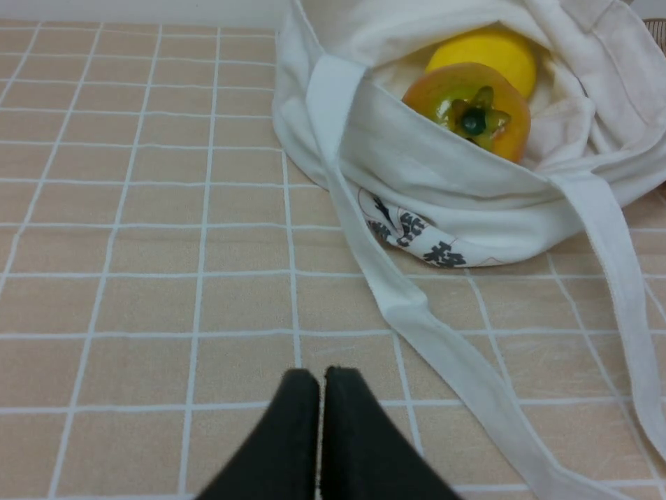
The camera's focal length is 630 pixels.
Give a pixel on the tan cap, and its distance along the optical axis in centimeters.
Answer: I can't spot any tan cap.
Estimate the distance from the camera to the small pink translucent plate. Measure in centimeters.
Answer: No small pink translucent plate in view, so I can't say.
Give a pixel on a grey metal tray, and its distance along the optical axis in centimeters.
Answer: This photo doesn't show any grey metal tray.
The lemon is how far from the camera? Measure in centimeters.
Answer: 41 centimetres
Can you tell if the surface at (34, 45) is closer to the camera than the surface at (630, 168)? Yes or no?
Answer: no
